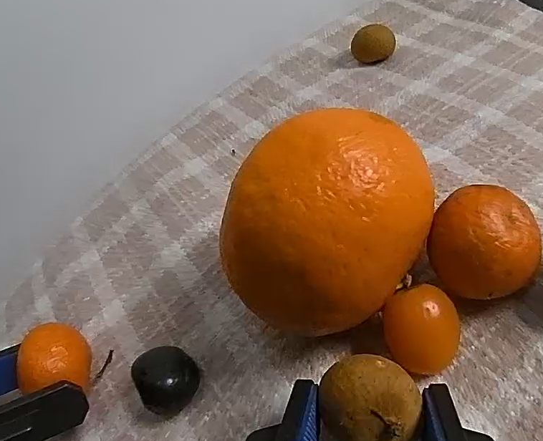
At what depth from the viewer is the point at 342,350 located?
5.63 inches

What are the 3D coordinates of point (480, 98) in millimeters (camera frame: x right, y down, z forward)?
(103, -66, 203)

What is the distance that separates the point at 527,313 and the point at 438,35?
0.661 feet

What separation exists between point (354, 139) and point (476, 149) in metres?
0.095

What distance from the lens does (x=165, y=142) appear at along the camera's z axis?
27.9cm

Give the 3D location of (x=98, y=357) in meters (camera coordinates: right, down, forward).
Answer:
(-0.081, 0.058, 0.184)

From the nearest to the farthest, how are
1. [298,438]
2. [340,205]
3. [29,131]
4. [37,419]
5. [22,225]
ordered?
[298,438] → [340,205] → [37,419] → [29,131] → [22,225]

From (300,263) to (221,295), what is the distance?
2.98 inches

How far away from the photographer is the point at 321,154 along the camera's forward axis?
4.46 inches

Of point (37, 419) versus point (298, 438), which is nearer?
point (298, 438)

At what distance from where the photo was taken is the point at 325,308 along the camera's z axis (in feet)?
0.385

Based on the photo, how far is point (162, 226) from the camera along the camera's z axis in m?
0.222

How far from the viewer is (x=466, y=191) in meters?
0.131

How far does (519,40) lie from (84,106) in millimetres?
271

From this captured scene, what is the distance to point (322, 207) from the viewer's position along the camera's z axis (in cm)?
10.8

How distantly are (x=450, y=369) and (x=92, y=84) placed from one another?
0.823 feet

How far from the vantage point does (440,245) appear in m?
0.129

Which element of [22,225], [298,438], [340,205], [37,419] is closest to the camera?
[298,438]

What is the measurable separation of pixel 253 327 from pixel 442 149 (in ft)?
0.374

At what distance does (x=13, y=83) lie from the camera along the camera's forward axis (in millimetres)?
224

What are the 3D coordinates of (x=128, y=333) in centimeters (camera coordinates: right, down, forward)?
(-6.5, 4.8, 18.6)

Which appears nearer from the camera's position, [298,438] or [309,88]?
[298,438]

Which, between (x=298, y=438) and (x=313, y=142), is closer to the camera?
(x=298, y=438)
